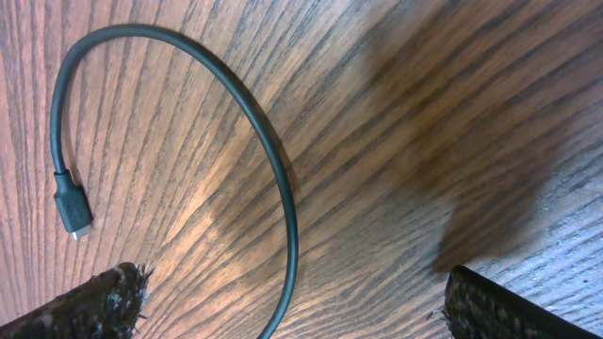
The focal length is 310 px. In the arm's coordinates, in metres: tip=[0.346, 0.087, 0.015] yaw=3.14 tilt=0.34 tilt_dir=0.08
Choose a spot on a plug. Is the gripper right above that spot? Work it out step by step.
Plug: pixel (70, 196)
Where the gripper would land: (320, 233)
Gap right in the image: about -0.132 m
Gap up in the image: about -0.008 m (as if seen from straight overhead; perspective puts the point's pixel above the landing spot)
Image right, in the arm's axes = (cos(yaw), sin(yaw)) = (cos(3.14), sin(3.14)) = (-1.000, 0.002)
Image up, in the arm's axes = (-sin(yaw), cos(yaw)) = (-0.002, -1.000)
Move = gap right * image right + gap up * image up = -0.132 * (-1.000, 0.002) + (-0.008) * (-0.002, -1.000) = (0.132, 0.008) m
New position = tip + move = (0.346, 0.087) + (0.132, 0.008) = (0.478, 0.095) m
Length of the move = sqrt(0.132^2 + 0.008^2) = 0.132 m
Lined up (within 0.02 m)? 0.132 >= 0.02, so no
